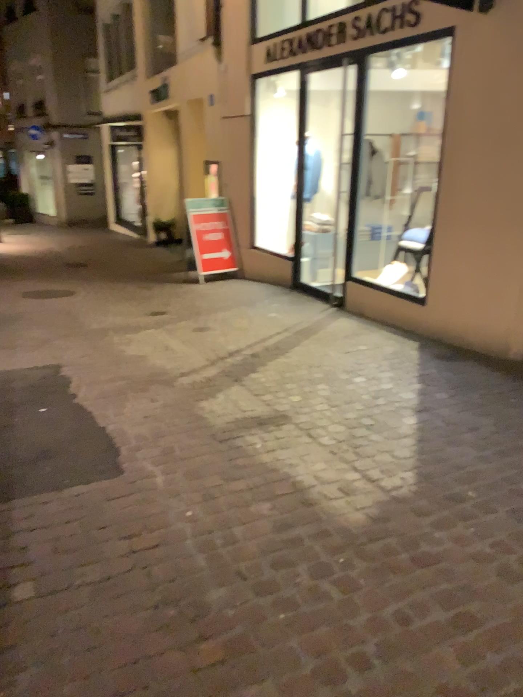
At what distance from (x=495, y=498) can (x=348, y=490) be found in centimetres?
64

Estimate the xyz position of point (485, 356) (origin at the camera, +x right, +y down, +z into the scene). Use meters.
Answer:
(1.74, 0.12, 4.44)

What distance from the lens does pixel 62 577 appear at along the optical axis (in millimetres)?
2025

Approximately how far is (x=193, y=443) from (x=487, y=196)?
2.89 meters

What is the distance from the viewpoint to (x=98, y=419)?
3.43 meters

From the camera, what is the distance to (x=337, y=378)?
407 cm

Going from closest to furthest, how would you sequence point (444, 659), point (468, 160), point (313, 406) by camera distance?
point (444, 659)
point (313, 406)
point (468, 160)

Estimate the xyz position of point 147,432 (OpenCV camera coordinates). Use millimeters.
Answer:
(-640, 520, 3230)

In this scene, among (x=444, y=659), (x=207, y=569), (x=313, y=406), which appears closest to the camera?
(x=444, y=659)

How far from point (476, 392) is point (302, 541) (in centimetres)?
200

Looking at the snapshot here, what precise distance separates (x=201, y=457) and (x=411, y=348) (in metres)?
2.40

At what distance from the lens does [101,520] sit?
238 cm

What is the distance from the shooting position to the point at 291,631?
1.78 metres

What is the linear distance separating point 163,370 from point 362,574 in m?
2.57

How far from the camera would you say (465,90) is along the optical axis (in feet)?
13.9

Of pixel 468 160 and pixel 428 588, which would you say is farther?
pixel 468 160

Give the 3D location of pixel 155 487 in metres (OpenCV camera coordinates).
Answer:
(-0.49, 0.68, 2.65)

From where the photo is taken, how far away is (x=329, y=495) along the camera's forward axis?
2.58 metres

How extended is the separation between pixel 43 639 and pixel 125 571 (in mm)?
370

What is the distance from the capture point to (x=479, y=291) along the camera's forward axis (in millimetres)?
4461

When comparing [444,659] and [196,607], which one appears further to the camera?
[196,607]

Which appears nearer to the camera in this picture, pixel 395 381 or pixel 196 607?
pixel 196 607

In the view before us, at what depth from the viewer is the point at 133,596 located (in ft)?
6.35
